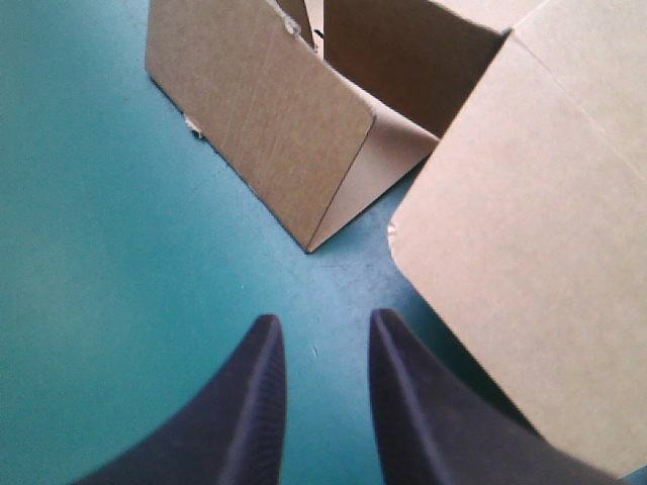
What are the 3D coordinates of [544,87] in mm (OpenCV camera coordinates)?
(70, -41, 157)

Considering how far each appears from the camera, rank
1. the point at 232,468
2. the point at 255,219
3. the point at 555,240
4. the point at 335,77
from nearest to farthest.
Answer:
the point at 232,468, the point at 555,240, the point at 335,77, the point at 255,219

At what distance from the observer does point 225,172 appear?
30.8 centimetres

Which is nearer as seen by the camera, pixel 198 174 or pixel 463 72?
pixel 463 72

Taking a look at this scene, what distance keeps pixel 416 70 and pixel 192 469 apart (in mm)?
238

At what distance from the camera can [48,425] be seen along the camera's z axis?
258 millimetres

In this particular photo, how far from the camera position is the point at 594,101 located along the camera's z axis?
0.500 feet

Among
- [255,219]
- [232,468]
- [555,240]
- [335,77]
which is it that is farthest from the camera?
[255,219]

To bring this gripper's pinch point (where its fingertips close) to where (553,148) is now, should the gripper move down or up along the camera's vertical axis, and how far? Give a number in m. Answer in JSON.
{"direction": "up", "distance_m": 0.053}

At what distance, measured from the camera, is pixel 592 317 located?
0.160 metres

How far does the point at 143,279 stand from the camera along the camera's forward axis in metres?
0.285

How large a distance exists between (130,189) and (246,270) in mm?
93

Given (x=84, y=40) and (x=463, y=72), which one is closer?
(x=463, y=72)

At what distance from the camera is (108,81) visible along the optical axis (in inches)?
13.57

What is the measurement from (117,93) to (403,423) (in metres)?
0.323

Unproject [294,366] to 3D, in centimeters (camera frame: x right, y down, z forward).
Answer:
(-1.3, 7.7, 25.8)

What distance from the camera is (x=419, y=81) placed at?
0.268 m

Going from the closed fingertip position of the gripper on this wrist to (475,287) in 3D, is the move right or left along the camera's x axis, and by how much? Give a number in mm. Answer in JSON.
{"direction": "right", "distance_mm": 54}

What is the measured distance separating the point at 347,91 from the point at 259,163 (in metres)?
0.083

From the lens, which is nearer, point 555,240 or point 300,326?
point 555,240

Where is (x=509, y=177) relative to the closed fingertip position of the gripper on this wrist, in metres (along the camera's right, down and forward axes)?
(0.061, -0.045, 0.046)

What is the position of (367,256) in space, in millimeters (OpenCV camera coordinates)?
(27, 22, 277)

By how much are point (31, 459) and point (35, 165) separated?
0.174 meters

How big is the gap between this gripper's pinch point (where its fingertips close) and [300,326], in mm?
148

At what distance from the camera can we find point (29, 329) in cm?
28.0

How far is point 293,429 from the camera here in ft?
0.806

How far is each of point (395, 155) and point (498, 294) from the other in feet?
0.465
